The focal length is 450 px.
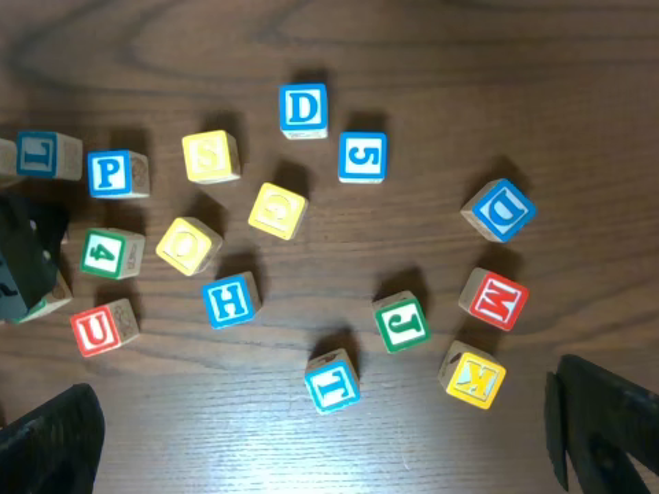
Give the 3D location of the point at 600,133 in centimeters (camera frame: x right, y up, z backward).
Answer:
(18.6, 7.8, -31.2)

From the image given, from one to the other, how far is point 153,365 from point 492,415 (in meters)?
0.253

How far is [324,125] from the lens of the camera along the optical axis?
0.951 ft

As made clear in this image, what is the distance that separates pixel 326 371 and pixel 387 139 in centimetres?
16.6

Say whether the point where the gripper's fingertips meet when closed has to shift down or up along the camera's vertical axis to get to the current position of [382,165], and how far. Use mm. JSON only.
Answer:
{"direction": "up", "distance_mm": 87}

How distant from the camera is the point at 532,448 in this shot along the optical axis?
1.063ft

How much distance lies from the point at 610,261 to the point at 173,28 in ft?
1.159

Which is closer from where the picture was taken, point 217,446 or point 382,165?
point 382,165

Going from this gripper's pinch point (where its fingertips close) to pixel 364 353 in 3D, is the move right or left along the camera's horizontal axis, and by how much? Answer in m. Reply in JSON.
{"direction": "right", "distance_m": 0.029}

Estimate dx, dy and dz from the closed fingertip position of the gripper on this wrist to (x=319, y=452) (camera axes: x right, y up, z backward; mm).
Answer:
(-4, -118, -236)

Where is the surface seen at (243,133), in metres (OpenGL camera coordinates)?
(-0.063, 0.082, -0.321)

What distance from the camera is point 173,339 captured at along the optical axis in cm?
33.1

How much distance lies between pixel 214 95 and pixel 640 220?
1.024ft

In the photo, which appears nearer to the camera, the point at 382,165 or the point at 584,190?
the point at 382,165

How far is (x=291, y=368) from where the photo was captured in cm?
32.9

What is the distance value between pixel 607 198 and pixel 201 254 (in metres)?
0.282

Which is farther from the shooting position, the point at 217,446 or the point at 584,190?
the point at 217,446

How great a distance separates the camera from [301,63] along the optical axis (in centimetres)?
31.7

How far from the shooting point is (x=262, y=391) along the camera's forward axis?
33.0 cm

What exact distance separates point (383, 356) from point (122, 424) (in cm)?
20.7

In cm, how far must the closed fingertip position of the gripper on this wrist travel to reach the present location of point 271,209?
21.0

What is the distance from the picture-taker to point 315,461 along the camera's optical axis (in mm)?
331

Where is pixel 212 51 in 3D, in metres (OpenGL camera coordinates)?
(-0.086, 0.143, -0.319)

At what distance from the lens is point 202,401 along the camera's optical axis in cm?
33.3

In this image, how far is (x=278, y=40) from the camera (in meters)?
0.317
